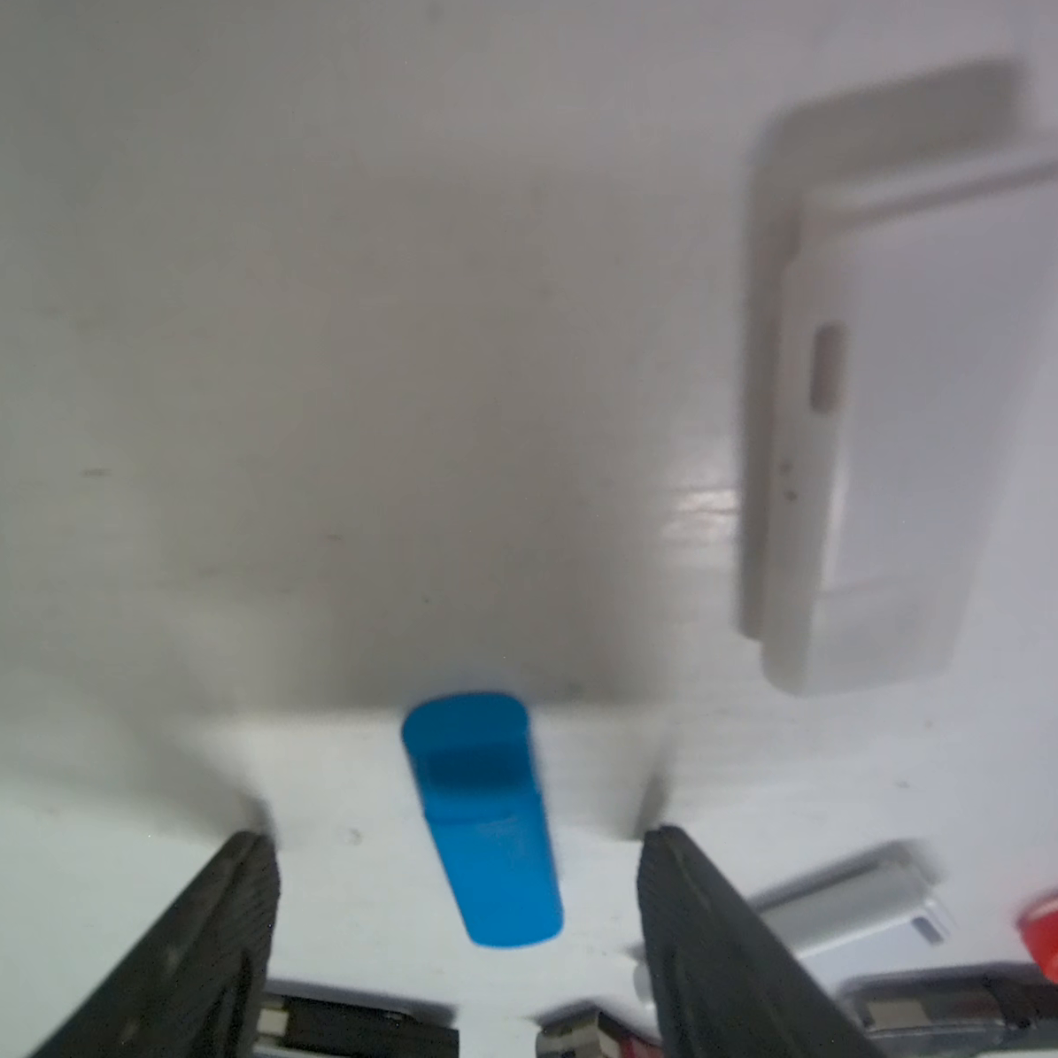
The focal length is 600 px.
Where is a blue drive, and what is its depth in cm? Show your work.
Location: (483, 825)
Opposite edges: (430, 831), (545, 810)
Apparent size = √((545 − 430)² + (831 − 810)²) = 117 px
Actual size ≈ 1.6 cm
Distance = focal length × actual size / apparent size = 600 × 1.6 / 117 = 8.2 cm
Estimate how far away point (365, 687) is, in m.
0.079
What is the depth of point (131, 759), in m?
0.087
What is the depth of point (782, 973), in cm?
6.5
